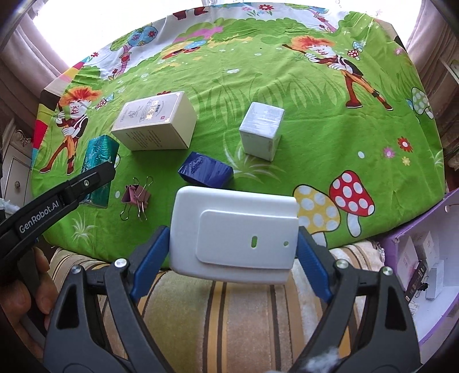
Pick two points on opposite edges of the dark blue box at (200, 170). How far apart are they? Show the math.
Actual size ~ 5.0 cm
Edges: (182, 163), (228, 182)
Size in pixels = sqrt((228 - 182)**2 + (182 - 163)**2) = 50 px
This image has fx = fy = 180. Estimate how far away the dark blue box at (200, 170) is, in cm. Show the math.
Distance from the camera = focal length * actual size / size in pixels = 180 * 5.0 / 50 = 18.0 cm
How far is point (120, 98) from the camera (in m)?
0.291
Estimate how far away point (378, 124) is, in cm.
18.6
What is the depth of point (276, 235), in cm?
10.2
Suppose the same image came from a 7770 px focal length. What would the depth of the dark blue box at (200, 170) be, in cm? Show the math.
Distance from the camera = focal length * actual size / size in pixels = 7770 * 5.0 / 50 = 777.0 cm
